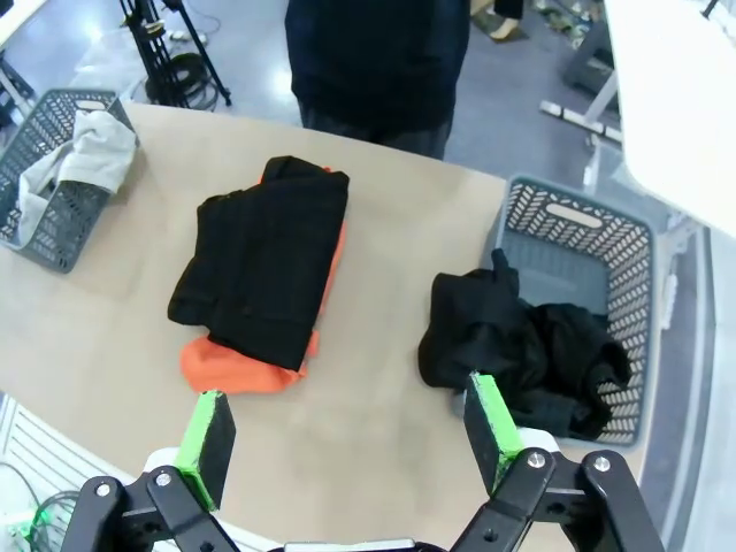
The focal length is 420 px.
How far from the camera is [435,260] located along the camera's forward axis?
22.79 inches

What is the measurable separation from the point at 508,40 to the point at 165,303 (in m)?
2.37

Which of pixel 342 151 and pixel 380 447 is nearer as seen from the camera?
pixel 380 447

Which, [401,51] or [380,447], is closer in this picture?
[380,447]

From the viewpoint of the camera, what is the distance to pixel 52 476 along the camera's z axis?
1.552 feet

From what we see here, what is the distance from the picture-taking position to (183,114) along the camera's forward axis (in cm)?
67.4

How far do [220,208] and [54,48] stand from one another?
10.126 ft

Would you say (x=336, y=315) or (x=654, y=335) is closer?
(x=654, y=335)

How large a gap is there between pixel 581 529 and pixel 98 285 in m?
0.68

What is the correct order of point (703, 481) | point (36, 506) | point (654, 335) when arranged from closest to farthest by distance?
point (654, 335) < point (36, 506) < point (703, 481)

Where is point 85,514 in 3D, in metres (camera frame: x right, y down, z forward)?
(-0.066, 0.053, 0.071)

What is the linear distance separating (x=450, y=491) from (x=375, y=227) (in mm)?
375

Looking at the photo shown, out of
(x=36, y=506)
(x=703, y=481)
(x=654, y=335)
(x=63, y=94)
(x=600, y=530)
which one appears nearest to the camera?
(x=600, y=530)

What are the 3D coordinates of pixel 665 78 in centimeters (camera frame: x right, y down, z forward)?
(77.2, -54.1, 78.3)

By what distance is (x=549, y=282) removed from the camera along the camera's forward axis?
566mm

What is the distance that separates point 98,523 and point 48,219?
1.956ft

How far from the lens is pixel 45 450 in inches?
18.89

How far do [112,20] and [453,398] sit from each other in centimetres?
322.8

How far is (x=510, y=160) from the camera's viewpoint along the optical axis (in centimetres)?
172.5

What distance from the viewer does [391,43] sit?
1.933ft

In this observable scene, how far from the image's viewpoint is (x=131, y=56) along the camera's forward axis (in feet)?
5.90

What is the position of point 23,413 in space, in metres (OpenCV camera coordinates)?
(-0.562, 0.205, 0.494)

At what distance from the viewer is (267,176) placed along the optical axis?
0.53 metres
